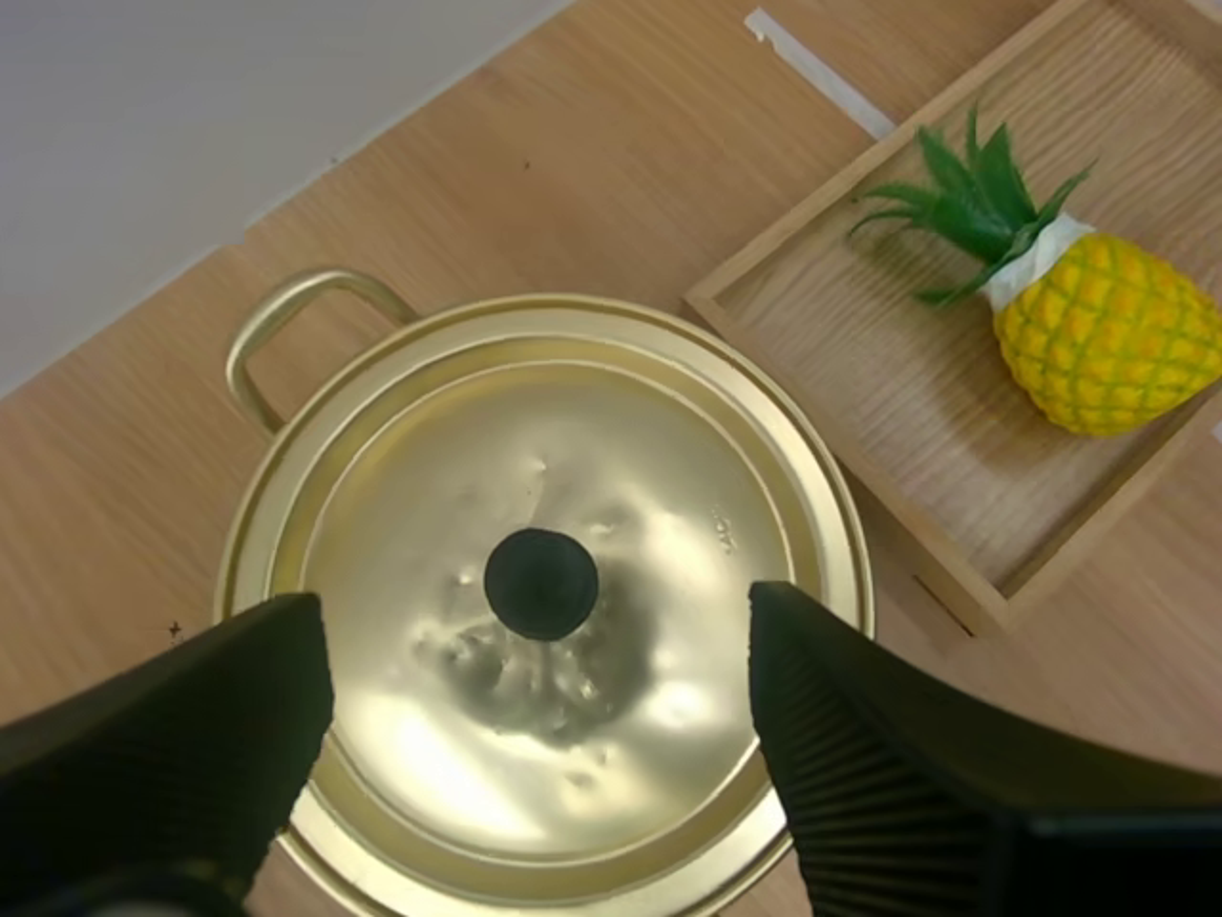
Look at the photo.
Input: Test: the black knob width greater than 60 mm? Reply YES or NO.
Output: NO
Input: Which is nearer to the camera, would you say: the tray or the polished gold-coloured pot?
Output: The polished gold-coloured pot
